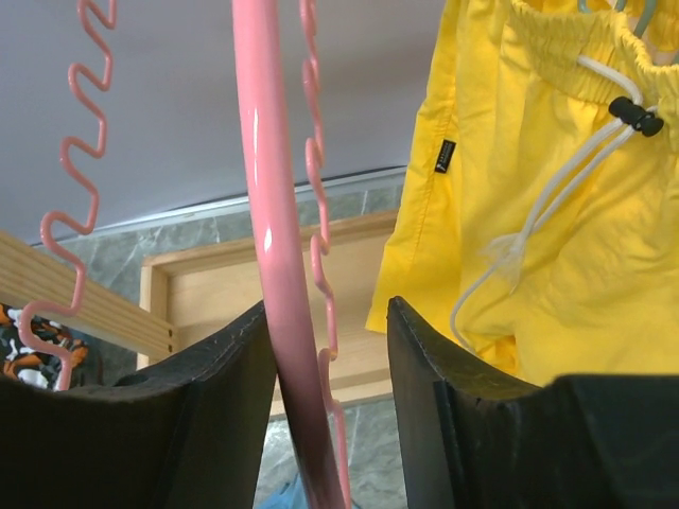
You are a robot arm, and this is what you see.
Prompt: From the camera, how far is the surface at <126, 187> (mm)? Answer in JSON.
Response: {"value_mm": 598}

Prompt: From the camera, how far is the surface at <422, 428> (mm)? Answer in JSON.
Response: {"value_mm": 77}

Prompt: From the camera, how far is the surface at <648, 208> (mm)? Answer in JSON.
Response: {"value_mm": 215}

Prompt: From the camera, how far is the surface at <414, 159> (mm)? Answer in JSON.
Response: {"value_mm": 476}

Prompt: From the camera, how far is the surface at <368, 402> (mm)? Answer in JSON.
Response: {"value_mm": 514}

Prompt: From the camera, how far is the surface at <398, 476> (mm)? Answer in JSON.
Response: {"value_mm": 483}

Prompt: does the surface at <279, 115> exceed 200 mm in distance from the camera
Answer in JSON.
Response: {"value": false}

